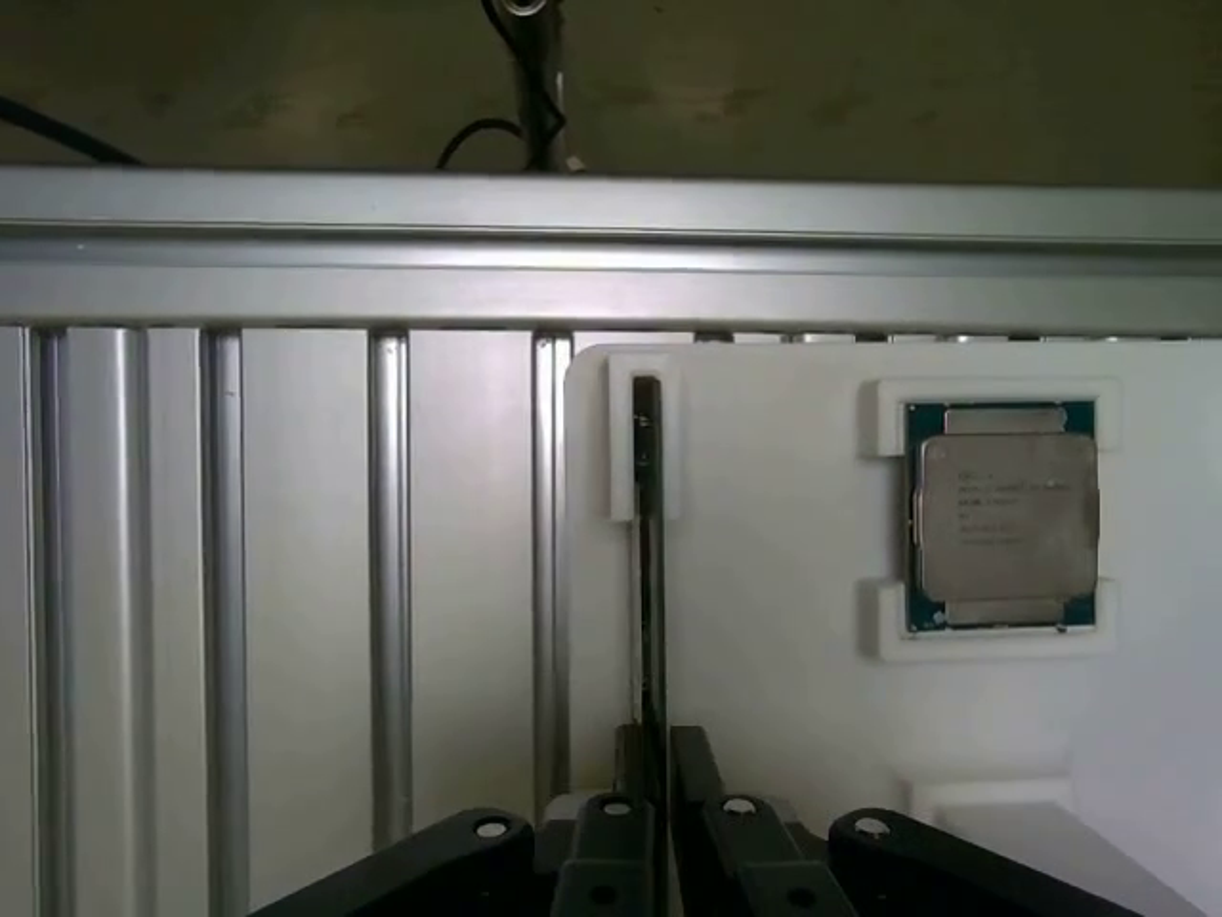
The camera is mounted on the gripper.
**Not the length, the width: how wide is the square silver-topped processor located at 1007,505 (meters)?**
0.041

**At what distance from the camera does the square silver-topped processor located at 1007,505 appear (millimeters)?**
165

